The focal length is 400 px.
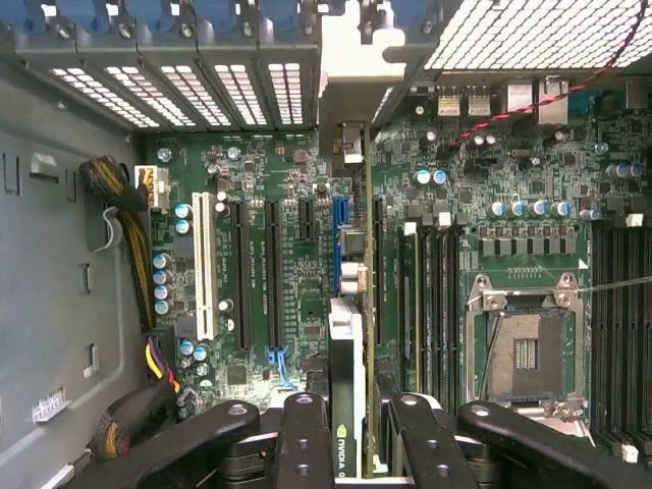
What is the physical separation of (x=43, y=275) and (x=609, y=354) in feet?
1.034

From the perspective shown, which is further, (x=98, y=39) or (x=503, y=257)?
(x=503, y=257)

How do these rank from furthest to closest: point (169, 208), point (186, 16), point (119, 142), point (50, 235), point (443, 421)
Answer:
point (169, 208), point (119, 142), point (50, 235), point (186, 16), point (443, 421)

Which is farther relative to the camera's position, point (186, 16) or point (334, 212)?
point (334, 212)

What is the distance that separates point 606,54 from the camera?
7.66 inches

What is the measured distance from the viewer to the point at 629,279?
25.2 centimetres

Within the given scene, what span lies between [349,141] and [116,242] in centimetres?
13.5

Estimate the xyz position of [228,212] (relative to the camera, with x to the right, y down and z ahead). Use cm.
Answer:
(-5.8, -2.2, 24.3)

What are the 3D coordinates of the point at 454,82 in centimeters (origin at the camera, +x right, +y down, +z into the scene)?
(7.3, -9.4, 22.4)

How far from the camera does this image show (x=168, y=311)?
0.796 ft

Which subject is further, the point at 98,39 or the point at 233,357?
the point at 233,357

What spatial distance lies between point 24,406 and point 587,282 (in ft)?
0.983

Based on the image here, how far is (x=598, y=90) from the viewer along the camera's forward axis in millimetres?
235

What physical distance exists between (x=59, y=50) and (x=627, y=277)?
318 mm

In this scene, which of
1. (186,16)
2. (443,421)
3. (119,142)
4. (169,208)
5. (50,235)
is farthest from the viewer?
(169,208)

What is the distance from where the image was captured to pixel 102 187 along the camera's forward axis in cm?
17.3

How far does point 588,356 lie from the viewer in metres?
0.256

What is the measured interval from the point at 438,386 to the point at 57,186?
23.0cm

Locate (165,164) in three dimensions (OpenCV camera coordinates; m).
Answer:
(-0.096, -0.051, 0.242)

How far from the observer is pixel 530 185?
9.82 inches

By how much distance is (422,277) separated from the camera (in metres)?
0.246

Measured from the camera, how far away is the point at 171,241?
24.3 centimetres

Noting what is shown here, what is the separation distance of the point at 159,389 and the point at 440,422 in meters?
0.143
